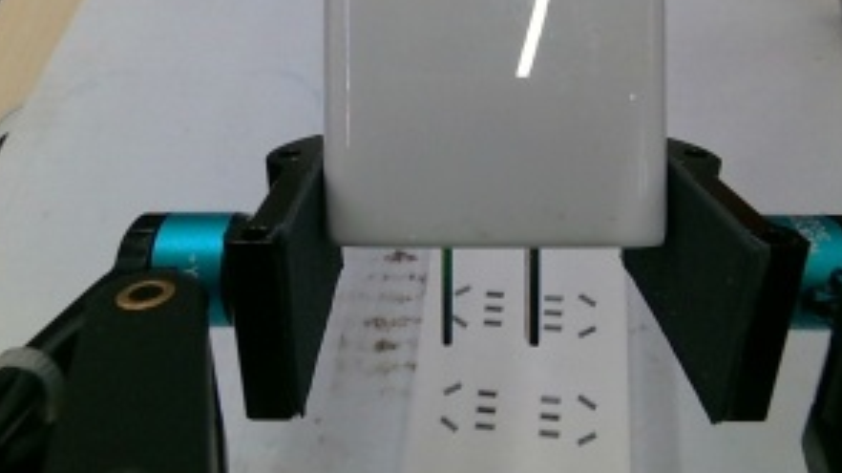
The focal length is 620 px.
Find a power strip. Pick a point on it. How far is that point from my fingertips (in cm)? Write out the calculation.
Where the fingertips would meet: pixel (486, 213), depth: about 11.2 cm
Power strip: pixel (519, 419), depth: about 24.0 cm
Ahead = object depth - fingertip depth = 24.0 - 11.2 = 12.8 cm
Right of the fingertips: about 2.6 cm
Down from the fingertips: about 8.8 cm
Straight-line distance = sqrt(ahead^2 + right^2 + down^2) = sqrt(12.8^2 + 2.6^2 + 8.8^2) = 15.7 cm
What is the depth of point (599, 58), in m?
0.091
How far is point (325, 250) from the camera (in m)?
0.098
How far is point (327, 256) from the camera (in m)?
0.099
